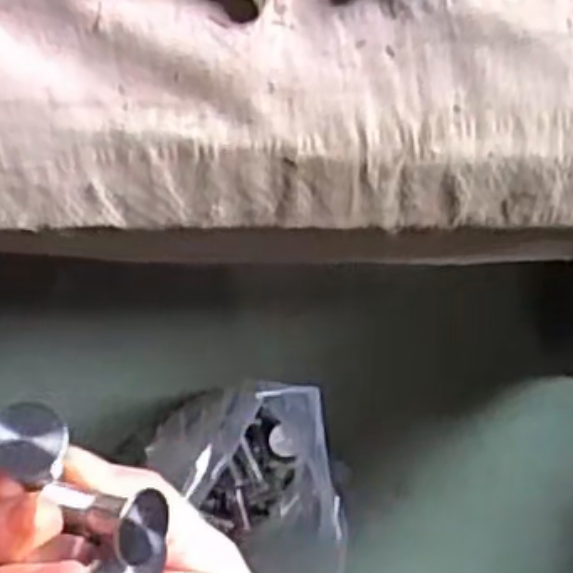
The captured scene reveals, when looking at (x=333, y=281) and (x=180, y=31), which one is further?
(x=333, y=281)

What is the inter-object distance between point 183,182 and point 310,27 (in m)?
0.072

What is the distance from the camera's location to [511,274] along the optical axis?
665mm

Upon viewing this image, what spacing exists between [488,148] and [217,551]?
0.575 ft

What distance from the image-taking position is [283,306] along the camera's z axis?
0.653m

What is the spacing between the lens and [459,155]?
360 millimetres

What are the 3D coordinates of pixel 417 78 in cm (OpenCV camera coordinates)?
(4.7, -7.5, 35.8)

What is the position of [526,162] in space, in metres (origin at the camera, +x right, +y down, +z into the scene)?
(0.089, -0.046, 0.365)

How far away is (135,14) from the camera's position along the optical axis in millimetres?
347

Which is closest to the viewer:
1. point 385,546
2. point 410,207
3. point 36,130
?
point 36,130

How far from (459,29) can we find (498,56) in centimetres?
1.7

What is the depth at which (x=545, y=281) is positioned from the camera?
654 millimetres

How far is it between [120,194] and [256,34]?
0.246ft

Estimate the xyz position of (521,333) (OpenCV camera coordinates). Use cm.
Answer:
(16.0, 3.2, 66.7)

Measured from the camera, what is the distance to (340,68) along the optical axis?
35.5 cm

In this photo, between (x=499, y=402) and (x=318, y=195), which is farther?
(x=499, y=402)

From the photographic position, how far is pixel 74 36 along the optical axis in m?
0.350

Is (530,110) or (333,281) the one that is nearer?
(530,110)

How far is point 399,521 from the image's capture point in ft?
2.143

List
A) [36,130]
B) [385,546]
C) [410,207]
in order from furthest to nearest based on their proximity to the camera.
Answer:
[385,546]
[410,207]
[36,130]

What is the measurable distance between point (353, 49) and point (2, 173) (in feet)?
0.431

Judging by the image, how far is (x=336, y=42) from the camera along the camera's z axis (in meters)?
0.358
